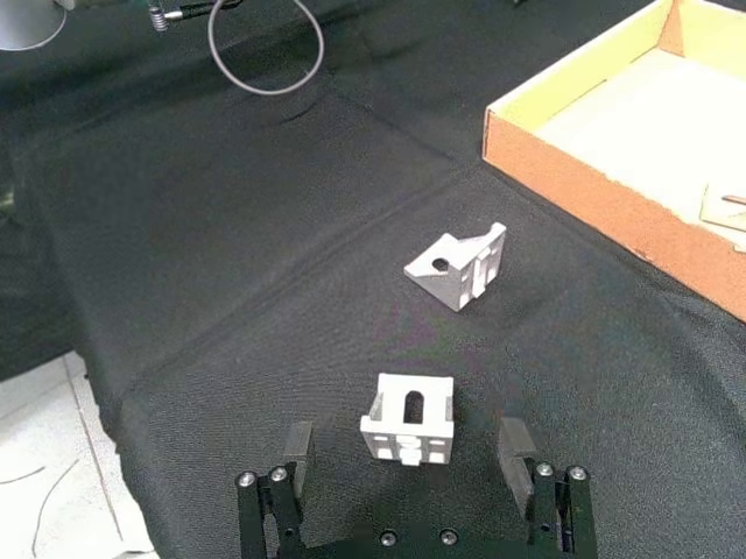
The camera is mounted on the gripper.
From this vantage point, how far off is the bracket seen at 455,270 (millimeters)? 214 millimetres
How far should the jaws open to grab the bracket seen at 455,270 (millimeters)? 52 millimetres
